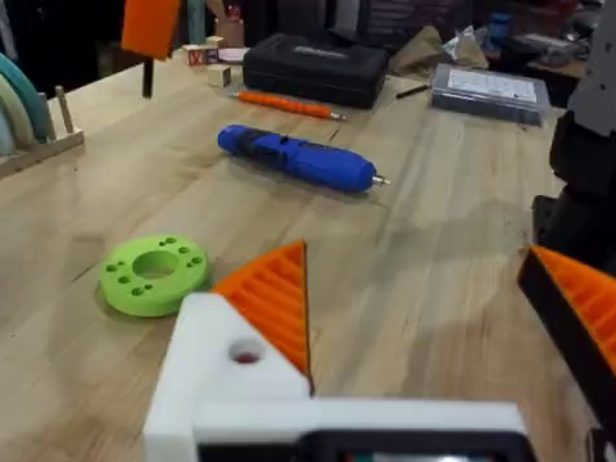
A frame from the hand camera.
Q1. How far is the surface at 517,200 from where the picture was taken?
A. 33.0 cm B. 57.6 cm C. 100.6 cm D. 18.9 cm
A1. B. 57.6 cm

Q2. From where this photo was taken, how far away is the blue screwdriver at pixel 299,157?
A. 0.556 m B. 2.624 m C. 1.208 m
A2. A. 0.556 m

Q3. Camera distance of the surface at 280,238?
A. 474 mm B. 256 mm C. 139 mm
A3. A. 474 mm

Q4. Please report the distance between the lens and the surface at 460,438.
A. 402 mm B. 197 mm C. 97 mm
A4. C. 97 mm

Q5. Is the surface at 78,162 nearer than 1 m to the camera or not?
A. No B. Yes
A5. B. Yes

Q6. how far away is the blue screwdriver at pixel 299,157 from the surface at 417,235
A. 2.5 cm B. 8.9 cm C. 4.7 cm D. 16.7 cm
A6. D. 16.7 cm

